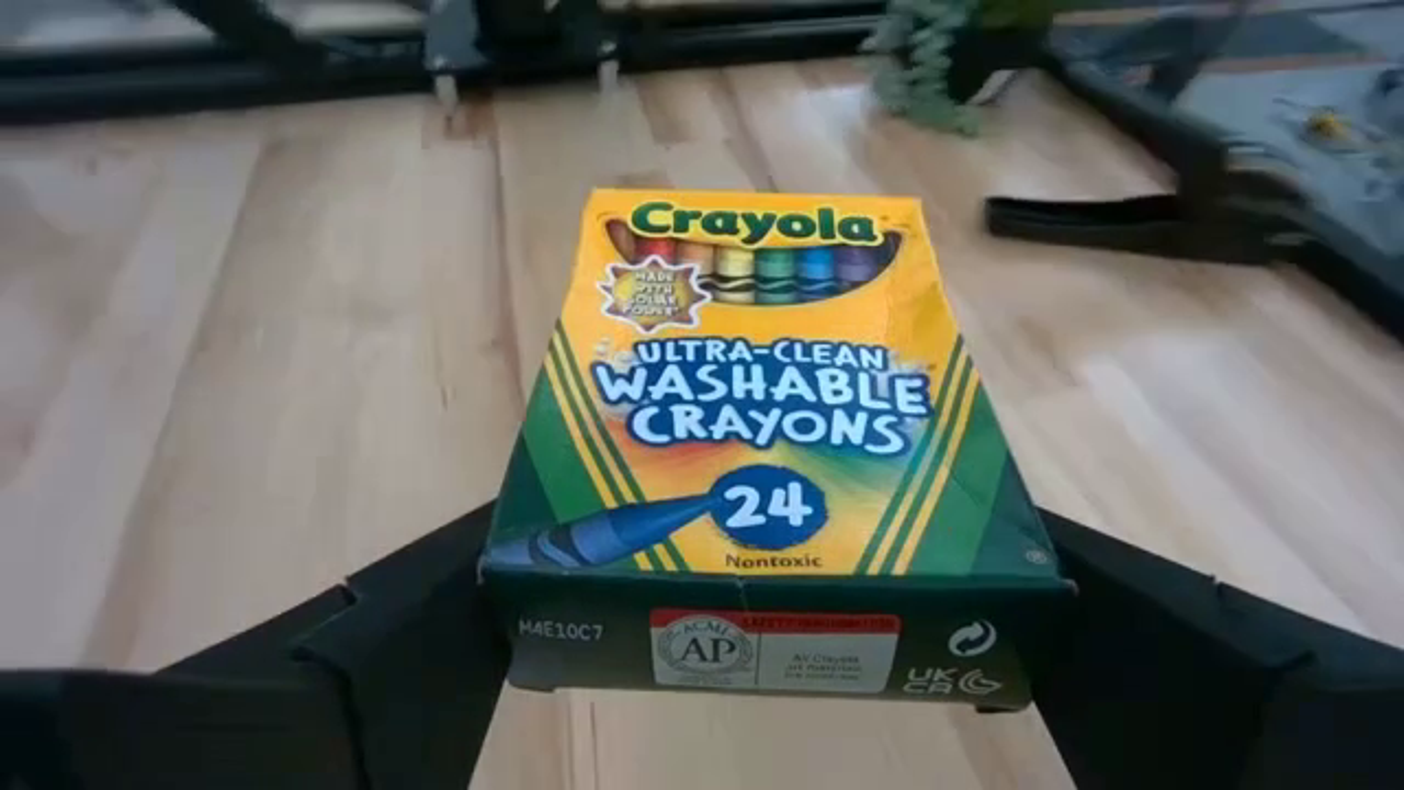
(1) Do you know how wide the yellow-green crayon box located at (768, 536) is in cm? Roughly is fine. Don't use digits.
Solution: six centimetres
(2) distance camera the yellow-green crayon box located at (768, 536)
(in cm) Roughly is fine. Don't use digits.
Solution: eight centimetres
